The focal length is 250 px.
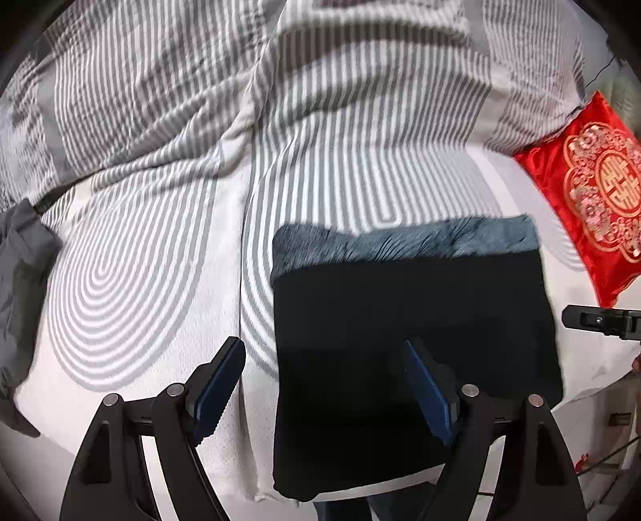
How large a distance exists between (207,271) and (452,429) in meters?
0.25

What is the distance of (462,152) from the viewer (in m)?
0.33

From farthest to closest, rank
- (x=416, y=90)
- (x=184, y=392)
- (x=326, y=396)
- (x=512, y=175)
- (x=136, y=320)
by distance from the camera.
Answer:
(x=512, y=175), (x=416, y=90), (x=136, y=320), (x=326, y=396), (x=184, y=392)

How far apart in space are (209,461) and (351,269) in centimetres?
21.2

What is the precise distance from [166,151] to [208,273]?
22.0 cm

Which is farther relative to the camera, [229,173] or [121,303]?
[229,173]

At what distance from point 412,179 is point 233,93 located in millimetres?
273

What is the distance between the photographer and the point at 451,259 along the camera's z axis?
159mm

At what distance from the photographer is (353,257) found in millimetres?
155

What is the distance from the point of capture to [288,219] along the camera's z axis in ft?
0.88

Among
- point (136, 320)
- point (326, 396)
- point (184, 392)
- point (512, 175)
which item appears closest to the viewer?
point (184, 392)

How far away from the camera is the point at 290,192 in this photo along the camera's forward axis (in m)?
0.28

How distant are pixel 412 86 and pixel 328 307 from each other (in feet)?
1.08

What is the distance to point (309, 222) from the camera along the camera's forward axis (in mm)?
264

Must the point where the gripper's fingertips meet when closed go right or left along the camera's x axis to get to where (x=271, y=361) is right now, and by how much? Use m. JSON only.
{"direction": "left", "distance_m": 0.047}

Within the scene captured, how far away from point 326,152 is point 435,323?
259 millimetres

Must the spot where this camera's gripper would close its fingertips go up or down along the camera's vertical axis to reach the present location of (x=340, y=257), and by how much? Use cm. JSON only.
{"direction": "up", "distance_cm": 4.3}

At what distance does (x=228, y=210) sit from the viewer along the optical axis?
0.28m

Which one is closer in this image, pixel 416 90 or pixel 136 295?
pixel 136 295

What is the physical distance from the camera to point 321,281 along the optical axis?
149 mm

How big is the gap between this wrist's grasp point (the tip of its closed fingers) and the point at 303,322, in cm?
1.5

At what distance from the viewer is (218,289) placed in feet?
0.77

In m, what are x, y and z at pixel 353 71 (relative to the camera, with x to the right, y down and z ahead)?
(0.040, -0.257, 0.240)

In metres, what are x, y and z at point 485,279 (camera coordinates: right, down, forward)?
(0.118, 0.006, 0.152)

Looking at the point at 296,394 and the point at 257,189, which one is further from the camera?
the point at 257,189

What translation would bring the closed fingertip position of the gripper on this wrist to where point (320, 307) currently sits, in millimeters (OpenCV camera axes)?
(-2, -14, 12)

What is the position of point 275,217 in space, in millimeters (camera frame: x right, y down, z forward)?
(-54, -61, 271)
